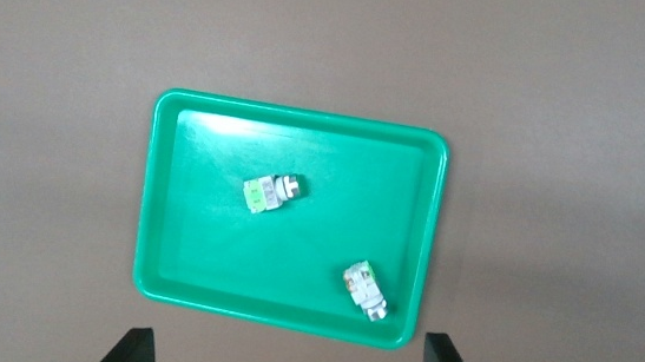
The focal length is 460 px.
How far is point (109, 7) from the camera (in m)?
0.541
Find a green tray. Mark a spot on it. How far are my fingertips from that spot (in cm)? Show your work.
Where the fingertips would meet: pixel (289, 359), depth ~ 16.4 cm
Green tray: pixel (269, 267), depth ~ 55.3 cm
Forward = object depth - fingertip depth = 55.3 - 16.4 = 38.9 cm
Right of the fingertips ~ -4.9 cm
Down from the fingertips ~ 3.5 cm
Distance = sqrt(forward**2 + right**2 + down**2) = sqrt(38.9**2 + (-4.9)**2 + 3.5**2) = 39.4 cm
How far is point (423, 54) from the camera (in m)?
0.511
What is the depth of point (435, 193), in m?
0.502
